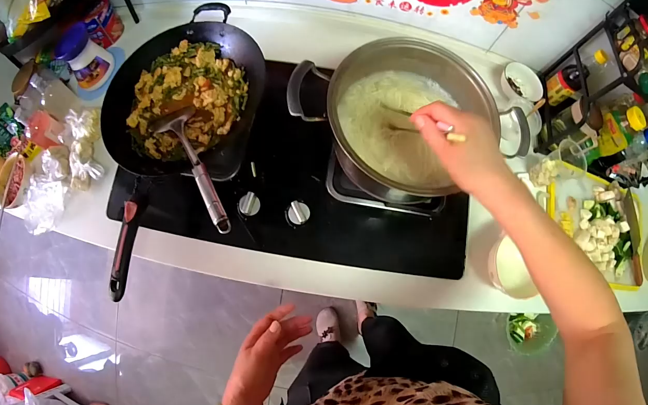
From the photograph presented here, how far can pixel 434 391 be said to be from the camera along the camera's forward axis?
10.68 inches

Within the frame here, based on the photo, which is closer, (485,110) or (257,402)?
(257,402)

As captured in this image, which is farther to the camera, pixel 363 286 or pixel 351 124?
pixel 363 286

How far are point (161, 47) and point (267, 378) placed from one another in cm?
67.7

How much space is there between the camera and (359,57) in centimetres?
44.4

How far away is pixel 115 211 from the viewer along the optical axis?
1.809 feet

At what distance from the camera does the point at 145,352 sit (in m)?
1.195

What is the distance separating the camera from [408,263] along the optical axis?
0.570 metres

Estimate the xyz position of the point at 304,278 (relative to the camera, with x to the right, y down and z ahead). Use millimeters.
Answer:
(-37, 134, 557)

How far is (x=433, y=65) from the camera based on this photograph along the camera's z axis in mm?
503

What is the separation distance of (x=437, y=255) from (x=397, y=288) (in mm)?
99

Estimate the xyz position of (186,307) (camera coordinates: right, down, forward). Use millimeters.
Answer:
(-623, 454, 1276)

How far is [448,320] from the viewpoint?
52.62 inches

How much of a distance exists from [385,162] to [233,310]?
1027 mm

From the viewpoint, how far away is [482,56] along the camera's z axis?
0.677 metres

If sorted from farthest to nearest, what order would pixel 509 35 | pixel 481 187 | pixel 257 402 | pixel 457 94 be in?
1. pixel 509 35
2. pixel 457 94
3. pixel 257 402
4. pixel 481 187

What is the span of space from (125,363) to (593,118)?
2000mm

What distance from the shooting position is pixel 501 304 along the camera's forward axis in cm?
54.8

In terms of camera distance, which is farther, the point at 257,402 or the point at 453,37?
the point at 453,37

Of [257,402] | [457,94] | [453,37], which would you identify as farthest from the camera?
[453,37]

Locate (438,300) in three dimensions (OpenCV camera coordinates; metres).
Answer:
(0.219, 0.189, 0.568)

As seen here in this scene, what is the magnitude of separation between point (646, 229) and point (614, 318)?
36.70 inches

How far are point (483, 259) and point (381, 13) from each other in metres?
0.583
